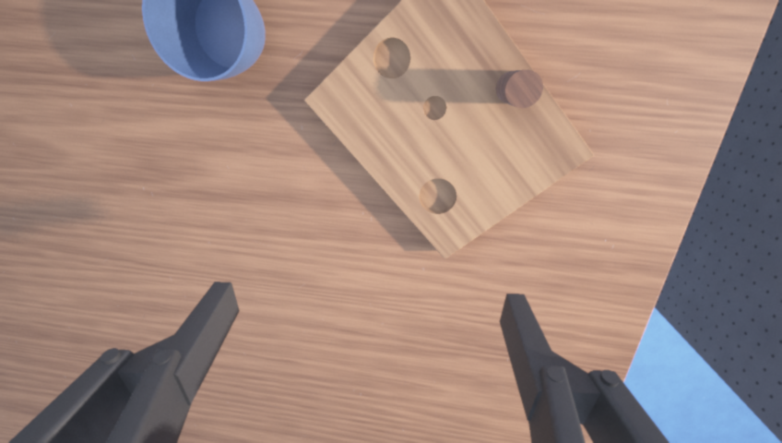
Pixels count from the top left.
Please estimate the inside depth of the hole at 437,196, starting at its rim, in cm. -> 0.6 centimeters
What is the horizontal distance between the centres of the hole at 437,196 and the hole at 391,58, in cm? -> 8.5 centimeters
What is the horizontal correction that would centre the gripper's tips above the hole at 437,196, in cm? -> 2.7 centimeters
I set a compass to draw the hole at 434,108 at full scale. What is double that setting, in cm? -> 1.4 centimeters
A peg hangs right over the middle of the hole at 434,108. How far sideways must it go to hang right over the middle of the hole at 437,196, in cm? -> 5.4 centimeters
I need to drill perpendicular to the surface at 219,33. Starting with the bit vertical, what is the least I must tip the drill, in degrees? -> 0°
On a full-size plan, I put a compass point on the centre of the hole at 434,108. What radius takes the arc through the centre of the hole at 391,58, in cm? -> 3.6 centimeters
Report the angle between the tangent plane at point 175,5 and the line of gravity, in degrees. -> 11°
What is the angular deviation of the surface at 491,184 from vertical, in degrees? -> 90°
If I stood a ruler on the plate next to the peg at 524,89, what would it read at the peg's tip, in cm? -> 3.2 centimeters
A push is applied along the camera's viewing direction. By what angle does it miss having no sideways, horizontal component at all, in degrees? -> 22°
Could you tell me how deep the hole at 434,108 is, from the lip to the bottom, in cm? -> 0.5 centimeters
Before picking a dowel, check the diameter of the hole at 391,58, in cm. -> 2.1 centimeters
